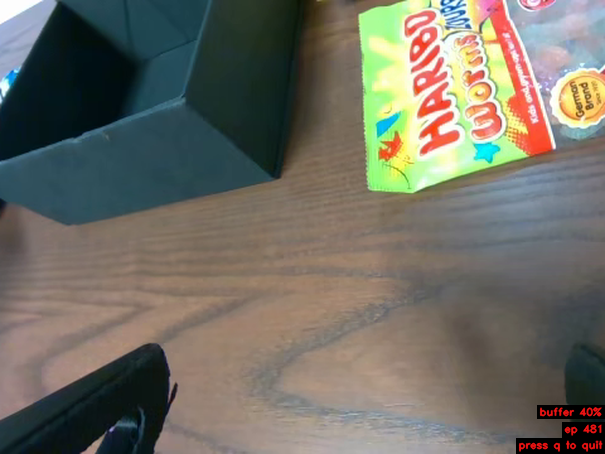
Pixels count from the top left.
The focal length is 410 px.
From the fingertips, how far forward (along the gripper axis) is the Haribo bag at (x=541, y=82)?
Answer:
0.130 m
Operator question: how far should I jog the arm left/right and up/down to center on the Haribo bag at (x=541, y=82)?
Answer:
0.084 m right, 0.053 m up
